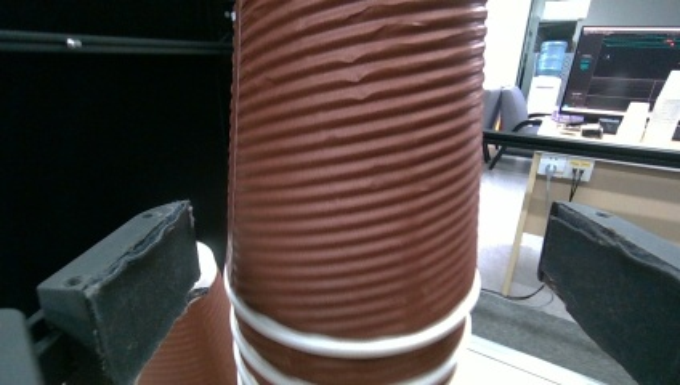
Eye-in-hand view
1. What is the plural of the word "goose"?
The plural of "goose" is "geese".
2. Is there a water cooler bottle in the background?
Yes, a blue one.
3. what is distance of the top cup near 353,161 to the camera
Roughly is fine. Reply in plain English.
Somewhere near 3 in.
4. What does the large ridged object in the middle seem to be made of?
It seems to be made of corrugated paper.
5. What is the depth value of the spot at 542,305? Roughly is fine. Reply in plain English.
About 60 in from the camera.
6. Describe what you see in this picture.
A stack of brown ridged cups with white rims stands upside down between two dark gripper fingers, with part of another brown cup at the lower left. Behind it on the right is an office area with a desk, a screen, a chair and a water cooler. The left side of the background is mostly black.
